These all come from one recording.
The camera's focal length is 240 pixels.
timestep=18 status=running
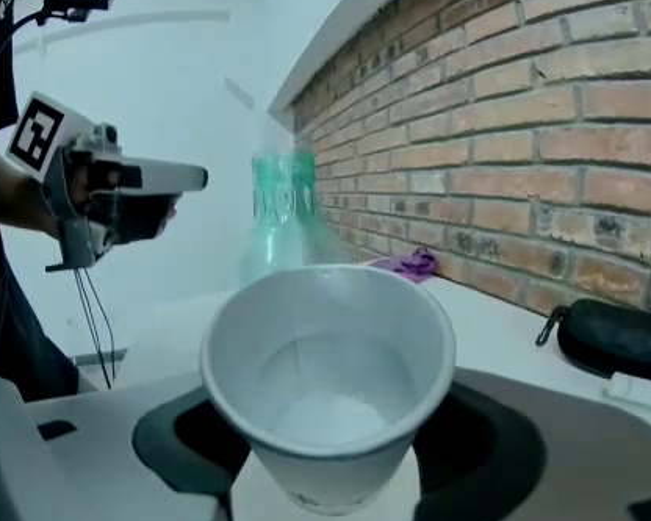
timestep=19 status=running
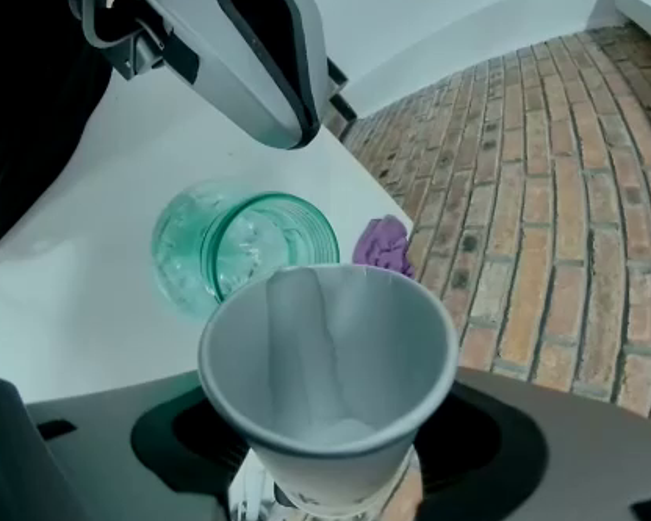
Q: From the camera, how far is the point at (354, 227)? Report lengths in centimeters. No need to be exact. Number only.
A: 44
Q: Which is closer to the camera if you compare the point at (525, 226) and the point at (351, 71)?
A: point at (525, 226)
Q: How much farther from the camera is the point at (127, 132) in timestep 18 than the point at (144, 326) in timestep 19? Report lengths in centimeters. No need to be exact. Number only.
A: 75
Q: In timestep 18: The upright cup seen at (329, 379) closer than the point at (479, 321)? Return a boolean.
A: True
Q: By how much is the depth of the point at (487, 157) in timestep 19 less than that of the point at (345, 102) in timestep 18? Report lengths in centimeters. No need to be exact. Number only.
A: 24
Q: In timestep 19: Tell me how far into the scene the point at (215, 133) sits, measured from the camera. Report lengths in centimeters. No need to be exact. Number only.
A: 29
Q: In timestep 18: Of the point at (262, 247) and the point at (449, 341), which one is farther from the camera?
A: point at (262, 247)
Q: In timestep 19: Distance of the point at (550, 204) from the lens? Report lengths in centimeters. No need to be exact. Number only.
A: 32
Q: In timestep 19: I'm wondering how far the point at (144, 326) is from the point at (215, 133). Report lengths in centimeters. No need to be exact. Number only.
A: 27
